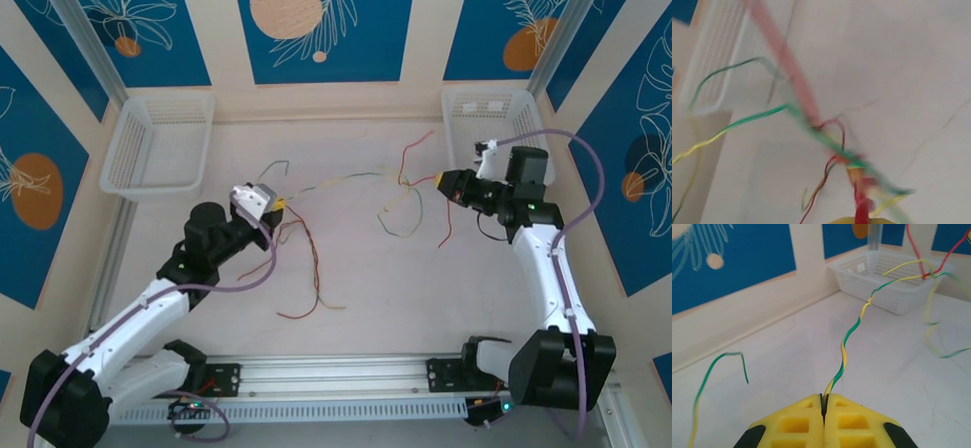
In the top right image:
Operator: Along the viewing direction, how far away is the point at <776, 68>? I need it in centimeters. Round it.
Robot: Approximately 74 cm.
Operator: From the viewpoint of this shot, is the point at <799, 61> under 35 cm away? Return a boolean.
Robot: False
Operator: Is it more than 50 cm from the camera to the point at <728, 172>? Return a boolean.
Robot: True
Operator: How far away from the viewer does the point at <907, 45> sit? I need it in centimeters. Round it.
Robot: I'd estimate 47 cm.
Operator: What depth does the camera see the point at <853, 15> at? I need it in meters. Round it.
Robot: Roughly 0.59 m.
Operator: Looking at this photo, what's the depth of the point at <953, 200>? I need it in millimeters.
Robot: Maybe 350 mm.
